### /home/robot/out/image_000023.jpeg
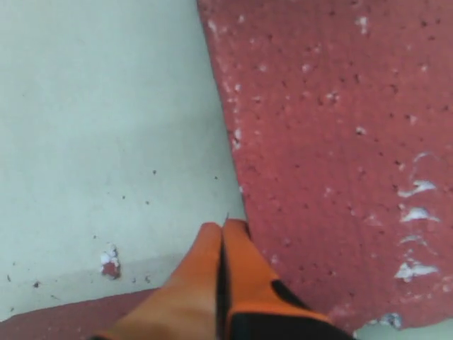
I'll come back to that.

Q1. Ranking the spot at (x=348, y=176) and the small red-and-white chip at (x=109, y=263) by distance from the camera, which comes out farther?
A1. The small red-and-white chip at (x=109, y=263).

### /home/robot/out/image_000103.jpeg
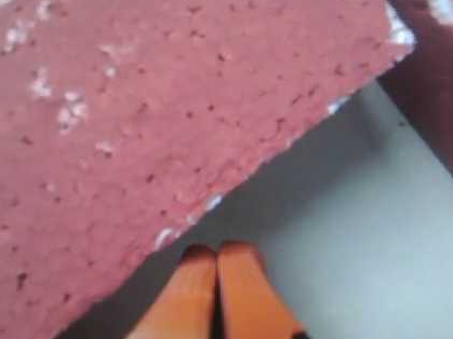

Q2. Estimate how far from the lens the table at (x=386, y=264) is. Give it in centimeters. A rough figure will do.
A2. 15 cm.

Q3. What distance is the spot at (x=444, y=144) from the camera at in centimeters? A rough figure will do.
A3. 14 cm.

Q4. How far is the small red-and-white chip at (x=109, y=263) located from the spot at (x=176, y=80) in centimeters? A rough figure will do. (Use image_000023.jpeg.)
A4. 8 cm.

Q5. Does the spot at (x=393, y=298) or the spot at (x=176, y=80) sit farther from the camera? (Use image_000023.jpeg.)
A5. The spot at (x=176, y=80).

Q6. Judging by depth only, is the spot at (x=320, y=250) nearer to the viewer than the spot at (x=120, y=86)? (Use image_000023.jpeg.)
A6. Yes.

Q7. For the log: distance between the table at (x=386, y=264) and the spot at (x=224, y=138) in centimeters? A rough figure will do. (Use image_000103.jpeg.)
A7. 8 cm.

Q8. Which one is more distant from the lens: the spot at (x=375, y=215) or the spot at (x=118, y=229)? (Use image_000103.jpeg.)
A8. The spot at (x=375, y=215).

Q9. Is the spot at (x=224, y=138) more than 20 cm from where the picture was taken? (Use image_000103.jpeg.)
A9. No.

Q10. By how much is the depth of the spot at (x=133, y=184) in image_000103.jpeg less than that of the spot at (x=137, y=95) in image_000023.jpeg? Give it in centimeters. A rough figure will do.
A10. 4 cm.

